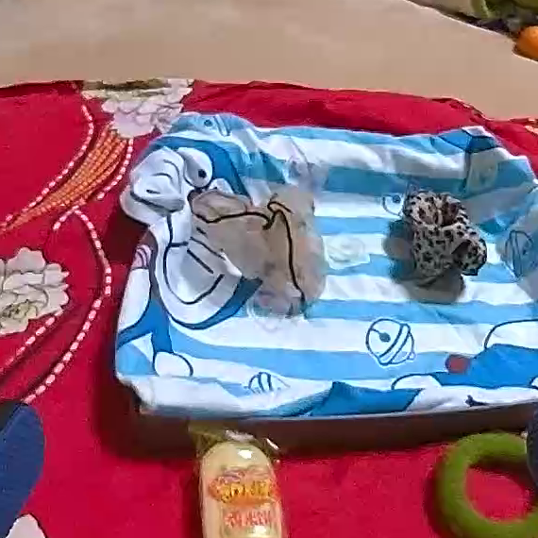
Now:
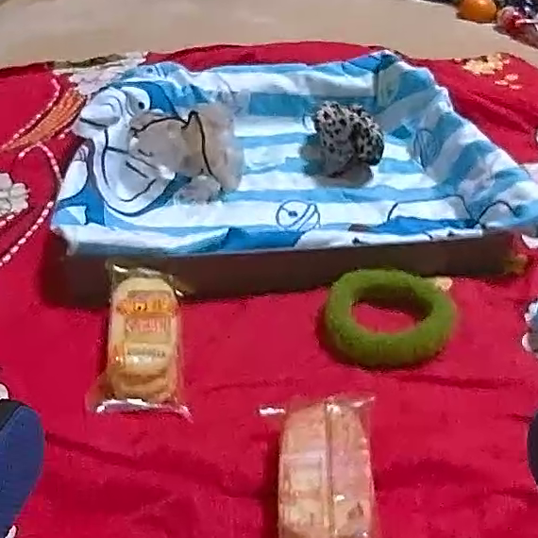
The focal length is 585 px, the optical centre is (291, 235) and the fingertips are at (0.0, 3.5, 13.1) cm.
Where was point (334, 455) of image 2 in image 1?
out of view
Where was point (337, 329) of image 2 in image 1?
[453, 515]
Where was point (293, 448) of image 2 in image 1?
out of view
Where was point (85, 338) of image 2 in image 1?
[164, 510]
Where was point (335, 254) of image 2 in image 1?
[447, 417]
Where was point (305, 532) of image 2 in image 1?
out of view
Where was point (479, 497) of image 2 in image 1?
out of view
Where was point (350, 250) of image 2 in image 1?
[463, 413]
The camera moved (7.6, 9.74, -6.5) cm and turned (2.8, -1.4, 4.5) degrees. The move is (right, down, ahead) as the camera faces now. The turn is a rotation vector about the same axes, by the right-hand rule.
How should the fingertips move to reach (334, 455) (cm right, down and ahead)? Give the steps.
Match in image 1: out of view, so can't triangulate
Depth by eye ~ 23.9 cm
Right of the camera ~ 1.9 cm
Down from the camera ~ 9.5 cm
Offset = (right, down, depth) - fingertips = (1.9, 9.5, 23.9) - (0.0, 3.5, 13.1) = (1.9, 6.0, 10.8) cm
Is that point where the fingertips would close? no
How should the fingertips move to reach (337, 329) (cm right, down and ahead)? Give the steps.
Match in image 1: (453, 515)
Lens distortion: too large to triangulate
Depth by eye ~ 32.4 cm
Right of the camera = (x - centre x) * depth / focal length = (337 - 291) * 32.4 / 585 = 2.5 cm
Down from the camera = (y - centre y) * depth / focal length = (329 - 235) * 32.4 / 585 = 5.2 cm
Offset = (right, down, depth) - fingertips = (2.5, 5.2, 32.4) - (0.0, 3.5, 13.1) = (2.5, 1.7, 19.3) cm
Is that point where the fingertips would close? no
